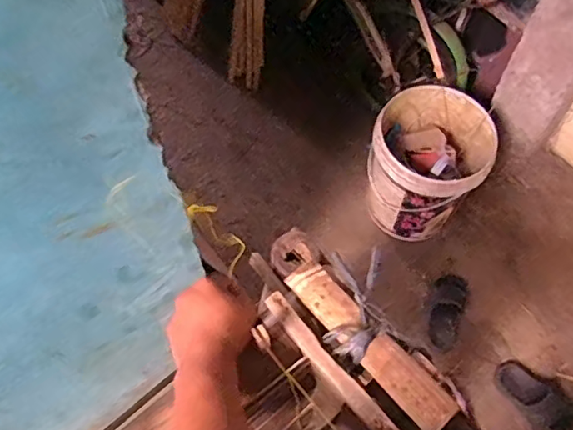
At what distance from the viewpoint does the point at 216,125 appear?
1763mm

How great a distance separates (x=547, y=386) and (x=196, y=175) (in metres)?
1.198

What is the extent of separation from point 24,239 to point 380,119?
105.6cm

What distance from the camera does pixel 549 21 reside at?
123.6 cm

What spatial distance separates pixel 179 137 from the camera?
1803mm

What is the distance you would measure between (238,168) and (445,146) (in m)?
0.644

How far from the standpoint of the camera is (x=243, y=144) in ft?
5.664

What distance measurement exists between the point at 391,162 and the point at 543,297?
2.085 feet

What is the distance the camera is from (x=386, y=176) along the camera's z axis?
1.455 metres

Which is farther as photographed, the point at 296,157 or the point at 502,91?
the point at 296,157

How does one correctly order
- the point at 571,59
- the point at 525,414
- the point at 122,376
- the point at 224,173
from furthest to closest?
1. the point at 224,173
2. the point at 525,414
3. the point at 571,59
4. the point at 122,376

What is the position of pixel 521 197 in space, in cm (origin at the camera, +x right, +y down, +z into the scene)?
(73.5, -5.3, 166.0)

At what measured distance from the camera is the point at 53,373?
890 mm

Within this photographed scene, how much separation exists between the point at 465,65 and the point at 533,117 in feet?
0.828

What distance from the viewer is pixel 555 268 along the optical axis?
156.4 cm

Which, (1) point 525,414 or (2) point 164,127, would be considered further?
(2) point 164,127

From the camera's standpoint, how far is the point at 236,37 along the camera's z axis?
5.973 feet

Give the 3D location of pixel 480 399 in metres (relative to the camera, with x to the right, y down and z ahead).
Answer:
(0.521, 0.497, 1.438)

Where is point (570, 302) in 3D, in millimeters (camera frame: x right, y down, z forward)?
(816, 250, 1516)

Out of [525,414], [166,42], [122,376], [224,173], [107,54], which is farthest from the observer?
[166,42]

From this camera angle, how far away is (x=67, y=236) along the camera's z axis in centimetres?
63.6

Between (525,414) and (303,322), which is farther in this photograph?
(525,414)

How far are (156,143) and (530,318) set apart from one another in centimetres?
127.3
